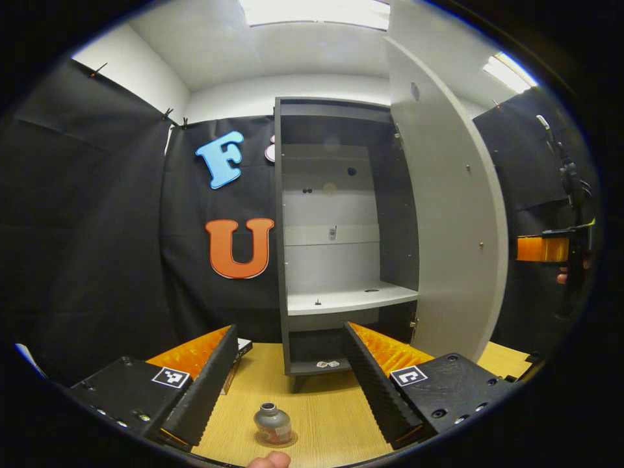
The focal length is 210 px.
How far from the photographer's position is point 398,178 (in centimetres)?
59.1

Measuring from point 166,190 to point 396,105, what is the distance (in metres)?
1.098

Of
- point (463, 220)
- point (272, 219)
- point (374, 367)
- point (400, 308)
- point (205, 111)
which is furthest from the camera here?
point (205, 111)

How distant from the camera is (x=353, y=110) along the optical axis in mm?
545

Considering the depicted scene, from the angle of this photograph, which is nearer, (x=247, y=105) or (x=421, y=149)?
(x=421, y=149)

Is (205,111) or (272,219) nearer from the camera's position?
(272,219)

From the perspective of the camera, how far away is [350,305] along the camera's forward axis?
1.537ft

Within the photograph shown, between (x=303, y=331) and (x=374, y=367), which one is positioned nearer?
(x=374, y=367)

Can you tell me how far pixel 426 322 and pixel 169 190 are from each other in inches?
47.82

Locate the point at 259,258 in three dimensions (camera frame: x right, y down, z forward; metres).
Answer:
(-0.230, 0.121, 0.880)

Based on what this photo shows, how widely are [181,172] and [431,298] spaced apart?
121.4 cm

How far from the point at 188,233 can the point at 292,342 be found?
0.711 meters

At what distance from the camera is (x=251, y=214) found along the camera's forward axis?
92.6 cm

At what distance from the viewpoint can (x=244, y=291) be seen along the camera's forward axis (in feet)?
2.794

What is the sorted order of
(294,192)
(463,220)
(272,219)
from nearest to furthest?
(463,220) → (294,192) → (272,219)

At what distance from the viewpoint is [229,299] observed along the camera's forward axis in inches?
33.04

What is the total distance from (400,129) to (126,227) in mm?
1127

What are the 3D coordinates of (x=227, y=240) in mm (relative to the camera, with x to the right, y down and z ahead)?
(-376, 35, 876)

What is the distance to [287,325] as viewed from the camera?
1.438 feet

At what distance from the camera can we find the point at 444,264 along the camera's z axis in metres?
0.401

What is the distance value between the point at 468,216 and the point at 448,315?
245 millimetres

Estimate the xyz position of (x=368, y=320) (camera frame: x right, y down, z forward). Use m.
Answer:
(0.224, 0.378, 0.722)

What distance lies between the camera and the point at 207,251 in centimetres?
86.0
